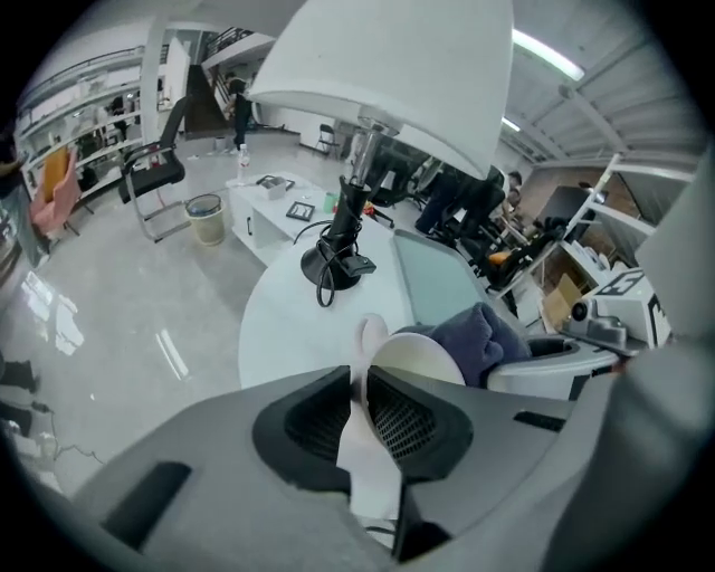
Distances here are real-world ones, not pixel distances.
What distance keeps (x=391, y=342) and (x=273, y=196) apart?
0.908 metres

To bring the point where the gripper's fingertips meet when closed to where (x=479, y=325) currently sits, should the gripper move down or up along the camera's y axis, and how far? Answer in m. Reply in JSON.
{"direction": "up", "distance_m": 0.026}

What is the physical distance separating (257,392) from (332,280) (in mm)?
169

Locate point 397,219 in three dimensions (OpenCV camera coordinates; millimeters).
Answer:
(528, -858, 2145)

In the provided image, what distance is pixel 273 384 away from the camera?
2.83 inches

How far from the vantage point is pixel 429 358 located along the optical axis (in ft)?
0.390

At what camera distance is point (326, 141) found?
319.5cm

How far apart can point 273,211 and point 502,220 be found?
2933mm

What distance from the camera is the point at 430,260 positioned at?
0.389 meters

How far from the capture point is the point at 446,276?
14.48 inches

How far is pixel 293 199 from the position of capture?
81.1cm

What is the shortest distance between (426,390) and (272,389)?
2.83 inches

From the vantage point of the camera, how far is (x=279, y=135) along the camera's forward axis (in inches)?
142.88

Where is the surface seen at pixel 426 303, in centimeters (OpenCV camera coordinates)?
(12.1, 3.4, 28.4)

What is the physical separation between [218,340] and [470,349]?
0.940 m

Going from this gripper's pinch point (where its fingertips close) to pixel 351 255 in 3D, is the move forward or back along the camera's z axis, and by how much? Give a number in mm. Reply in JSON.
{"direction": "forward", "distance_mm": 120}

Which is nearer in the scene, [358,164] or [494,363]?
[494,363]

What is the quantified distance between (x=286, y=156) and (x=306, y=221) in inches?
128.42

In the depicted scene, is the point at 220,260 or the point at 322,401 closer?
the point at 322,401

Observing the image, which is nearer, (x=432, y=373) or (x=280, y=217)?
(x=432, y=373)

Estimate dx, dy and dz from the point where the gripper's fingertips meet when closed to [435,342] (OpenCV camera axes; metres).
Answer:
(0.051, -0.009, 0.008)

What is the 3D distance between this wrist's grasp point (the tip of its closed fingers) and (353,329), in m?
0.100

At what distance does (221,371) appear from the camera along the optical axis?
574mm

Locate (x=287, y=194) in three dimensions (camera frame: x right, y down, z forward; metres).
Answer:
(-0.382, -0.487, 0.827)

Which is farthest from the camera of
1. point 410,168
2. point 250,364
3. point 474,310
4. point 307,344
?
point 410,168

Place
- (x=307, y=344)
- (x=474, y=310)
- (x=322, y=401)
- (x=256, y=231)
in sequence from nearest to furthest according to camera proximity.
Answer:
(x=322, y=401), (x=474, y=310), (x=307, y=344), (x=256, y=231)

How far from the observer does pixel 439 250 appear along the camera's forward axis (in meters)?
0.445
